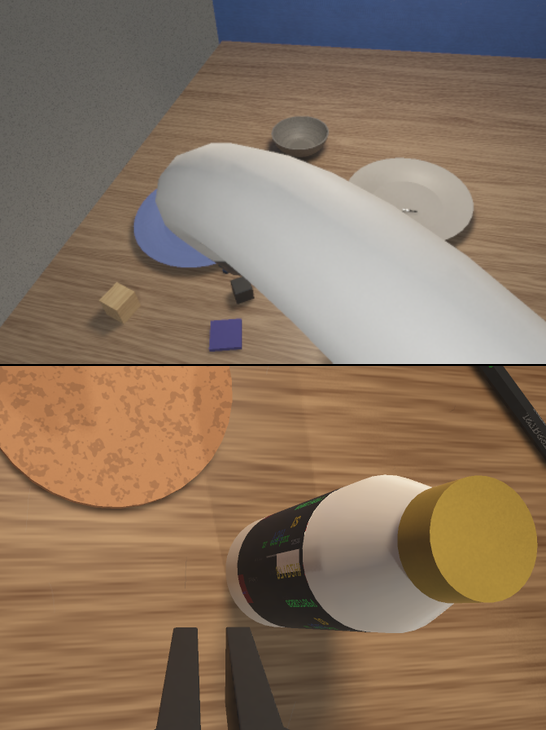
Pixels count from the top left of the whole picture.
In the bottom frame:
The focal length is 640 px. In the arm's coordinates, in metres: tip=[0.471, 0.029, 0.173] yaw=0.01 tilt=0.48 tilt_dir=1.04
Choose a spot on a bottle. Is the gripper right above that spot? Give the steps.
Bottle: pixel (383, 555)
Going straight down, the gripper lands at: (129, 643)
Error right in the image ~ 0.048 m
Error up in the image ~ 0.026 m
Image right, in the arm's axes = (cos(yaw), sin(yaw)) = (cos(0.01), sin(0.01)) = (1.000, 0.010)
Image up, in the arm's axes = (-sin(yaw), cos(yaw)) = (-0.010, 1.000)
Move = error right * image right + error up * image up = 0.048 * (1.000, 0.010) + 0.026 * (-0.010, 1.000) = (0.048, 0.026) m
Goal = tip + move = (0.471, 0.029) + (0.048, 0.026) = (0.519, 0.055) m
Length of the move = sqrt(0.048**2 + 0.026**2) = 0.055 m
Lined up (within 0.02 m)? 0.055 >= 0.02, so no
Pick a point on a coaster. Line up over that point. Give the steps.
Coaster: pixel (105, 415)
Going straight down, the gripper lands at: (129, 643)
Error right in the image ~ -0.010 m
Error up in the image ~ 0.089 m
Image right, in the arm's axes = (cos(yaw), sin(yaw)) = (cos(0.01), sin(0.01)) = (1.000, 0.010)
Image up, in the arm's axes = (-sin(yaw), cos(yaw)) = (-0.010, 1.000)
Move = error right * image right + error up * image up = -0.010 * (1.000, 0.010) + 0.089 * (-0.010, 1.000) = (-0.011, 0.089) m
Goal = tip + move = (0.471, 0.029) + (-0.011, 0.089) = (0.460, 0.118) m
Length of the move = sqrt((-0.011)**2 + 0.089**2) = 0.090 m
Lined up already (within 0.02 m)? 0.090 >= 0.02, so no
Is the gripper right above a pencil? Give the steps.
Pencil: pixel (508, 394)
Going straight down, the gripper lands at: (129, 643)
Error right in the image ~ 0.180 m
Error up in the image ~ 0.113 m
Image right, in the arm's axes = (cos(yaw), sin(yaw)) = (cos(0.01), sin(0.01)) = (1.000, 0.010)
Image up, in the arm's axes = (-sin(yaw), cos(yaw)) = (-0.010, 1.000)
Move = error right * image right + error up * image up = 0.180 * (1.000, 0.010) + 0.113 * (-0.010, 1.000) = (0.179, 0.115) m
Goal = tip + move = (0.471, 0.029) + (0.179, 0.115) = (0.650, 0.144) m
Length of the move = sqrt(0.179**2 + 0.115**2) = 0.213 m
Lined up (within 0.02 m)? 0.213 >= 0.02, so no
